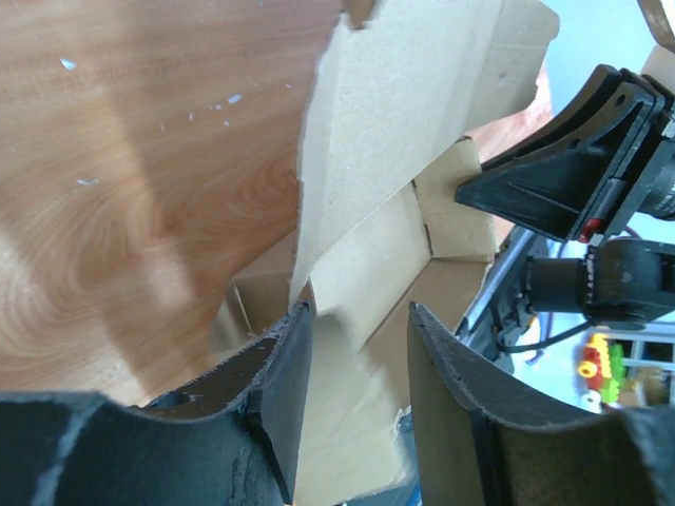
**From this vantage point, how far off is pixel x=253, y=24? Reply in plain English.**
Pixel x=253, y=24 has a depth from the camera of 22.4 cm.

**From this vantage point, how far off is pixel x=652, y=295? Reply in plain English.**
Pixel x=652, y=295 has a depth from the camera of 41.0 cm.

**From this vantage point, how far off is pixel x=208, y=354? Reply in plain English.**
Pixel x=208, y=354 has a depth from the camera of 20.1 cm.

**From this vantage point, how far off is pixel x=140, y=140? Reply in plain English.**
Pixel x=140, y=140 has a depth from the camera of 18.0 cm.

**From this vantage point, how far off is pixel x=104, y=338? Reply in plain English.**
Pixel x=104, y=338 has a depth from the camera of 16.8 cm.

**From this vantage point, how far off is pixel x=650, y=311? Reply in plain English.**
Pixel x=650, y=311 has a depth from the camera of 41.9 cm.

